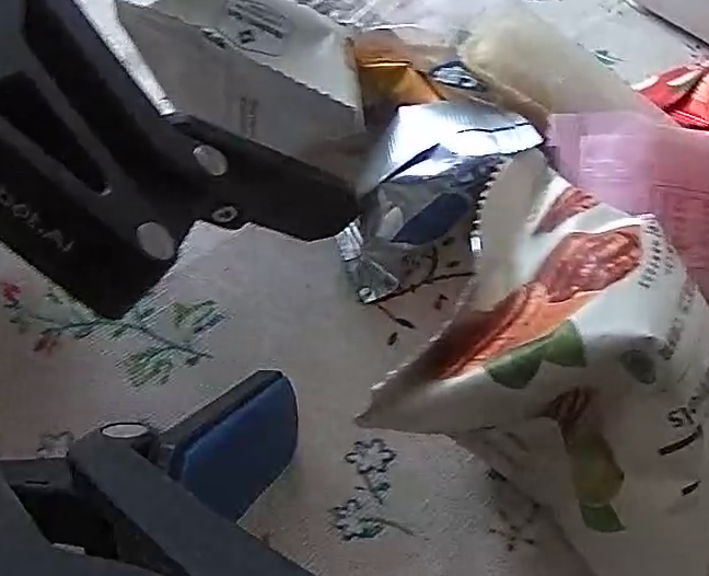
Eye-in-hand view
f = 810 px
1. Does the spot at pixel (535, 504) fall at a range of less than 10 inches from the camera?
yes
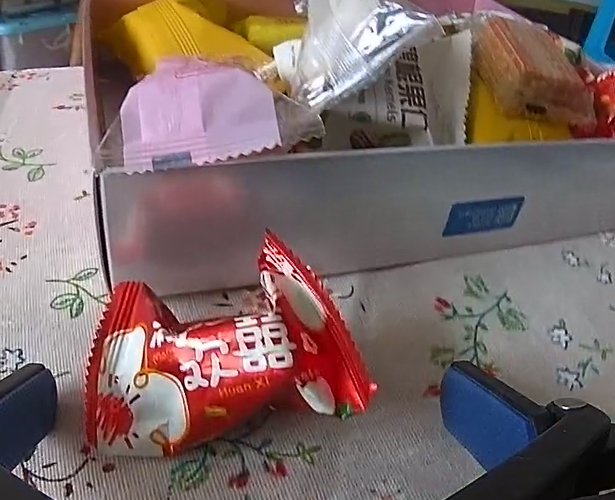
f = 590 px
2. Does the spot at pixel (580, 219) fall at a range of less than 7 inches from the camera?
no
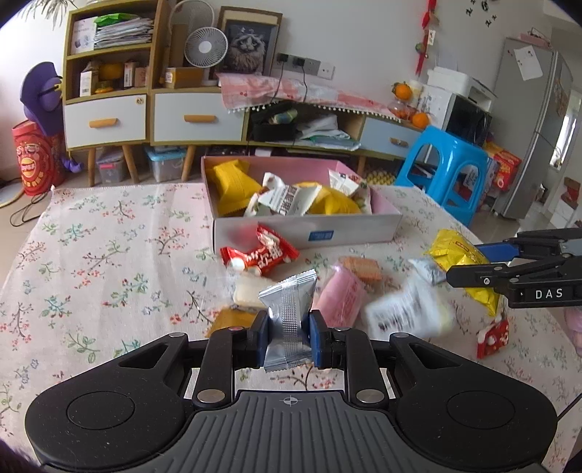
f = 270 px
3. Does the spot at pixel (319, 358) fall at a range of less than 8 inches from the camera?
yes
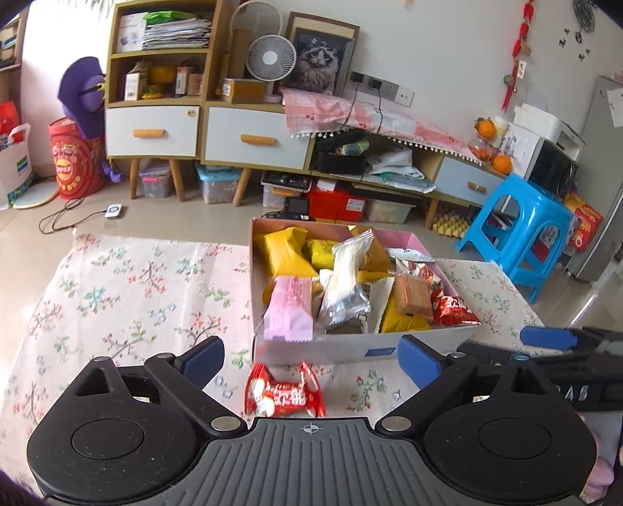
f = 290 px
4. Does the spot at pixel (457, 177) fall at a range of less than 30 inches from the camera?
no
